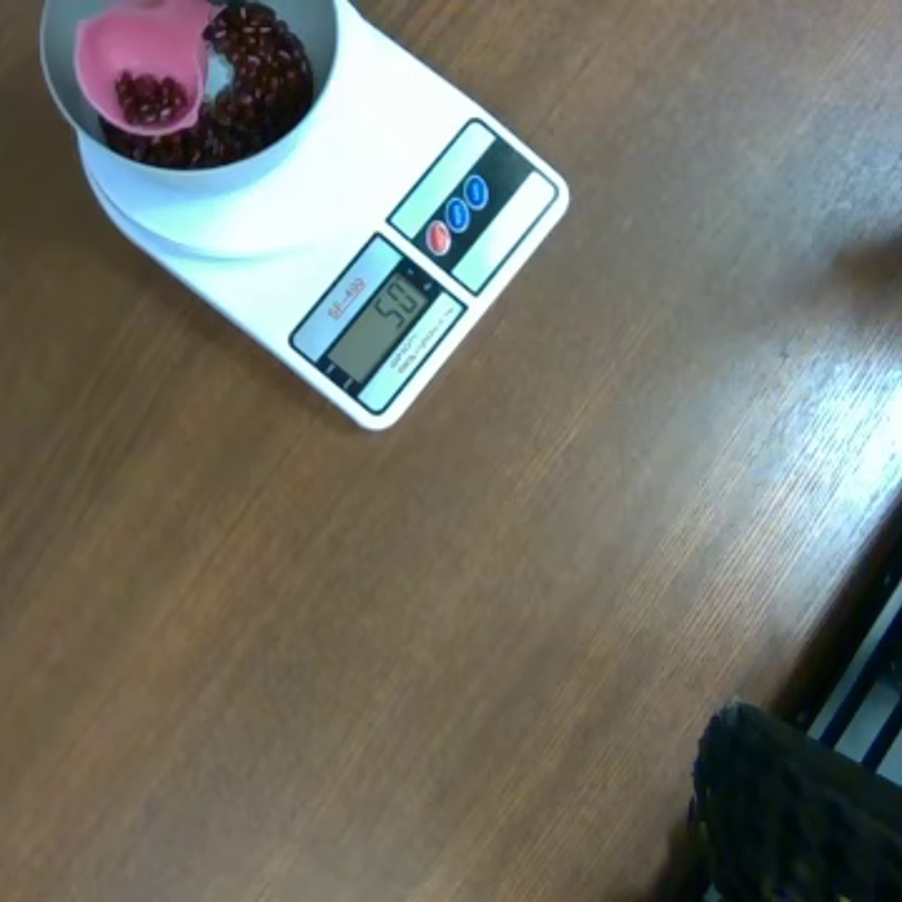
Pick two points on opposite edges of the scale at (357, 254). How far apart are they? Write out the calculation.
Real size ≈ 15.3 cm
Edge pixels: (215, 309), (415, 61)
Apparent size = √((415 − 215)² + (309 − 61)²) = 319 px
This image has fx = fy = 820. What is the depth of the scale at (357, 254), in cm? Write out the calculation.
Distance = focal length × real size / apparent size = 820 × 15.3 / 319 = 39.3 cm
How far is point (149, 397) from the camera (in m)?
0.392
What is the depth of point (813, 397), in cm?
39.2
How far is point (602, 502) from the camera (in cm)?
38.5
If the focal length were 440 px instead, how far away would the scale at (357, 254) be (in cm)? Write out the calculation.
Distance = focal length × real size / apparent size = 440 × 15.3 / 319 = 21.1 cm
